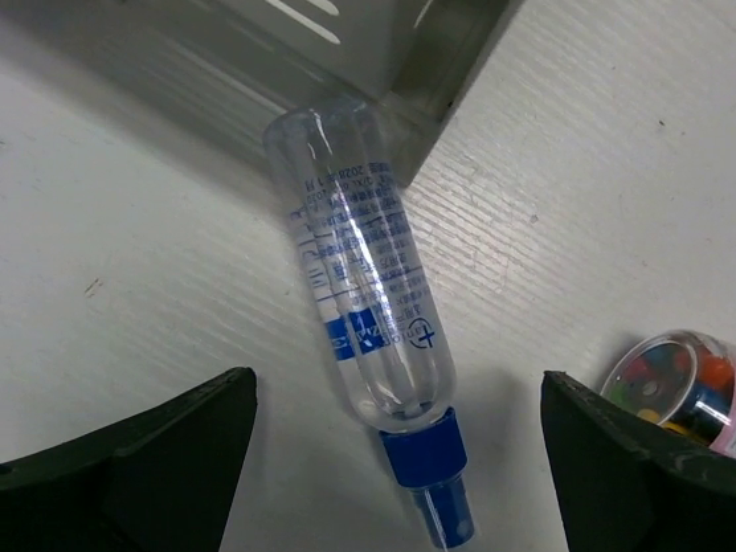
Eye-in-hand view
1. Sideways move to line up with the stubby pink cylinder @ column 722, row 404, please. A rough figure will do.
9 cm right
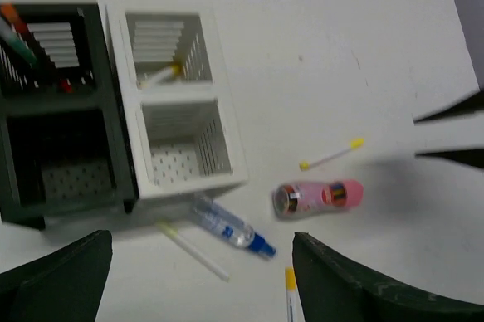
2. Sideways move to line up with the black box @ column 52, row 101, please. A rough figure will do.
13 cm left
